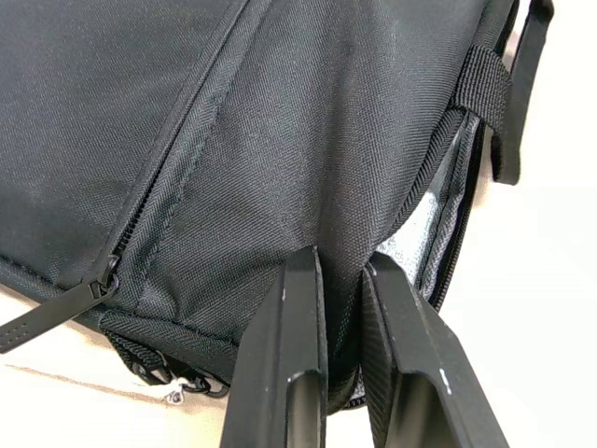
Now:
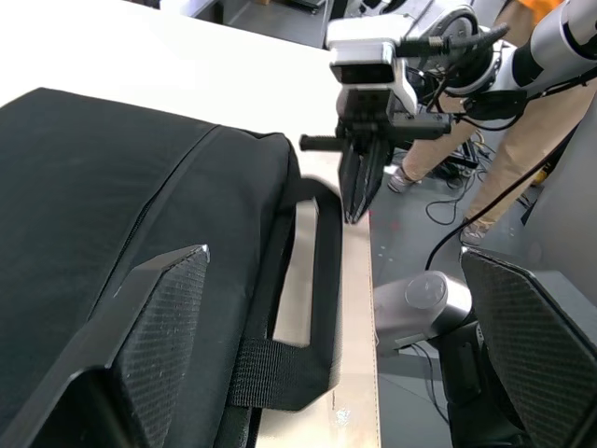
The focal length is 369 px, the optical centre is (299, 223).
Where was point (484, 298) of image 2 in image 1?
on the gripper
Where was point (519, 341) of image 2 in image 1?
on the gripper
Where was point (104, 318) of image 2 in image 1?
on the gripper
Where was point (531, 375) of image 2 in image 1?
on the gripper
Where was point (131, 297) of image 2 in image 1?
on the gripper
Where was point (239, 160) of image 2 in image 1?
out of view
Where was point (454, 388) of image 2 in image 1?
out of view
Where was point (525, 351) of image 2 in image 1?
on the gripper
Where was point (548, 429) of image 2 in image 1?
on the gripper
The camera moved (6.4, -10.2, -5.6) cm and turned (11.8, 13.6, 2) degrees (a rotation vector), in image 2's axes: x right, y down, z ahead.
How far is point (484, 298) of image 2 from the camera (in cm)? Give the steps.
In image 1: it moves with the camera, so can't triangulate
Depth by eye ≈ 9.2 cm
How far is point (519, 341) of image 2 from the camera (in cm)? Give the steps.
In image 1: it moves with the camera, so can't triangulate
Depth by eye ≈ 7.7 cm
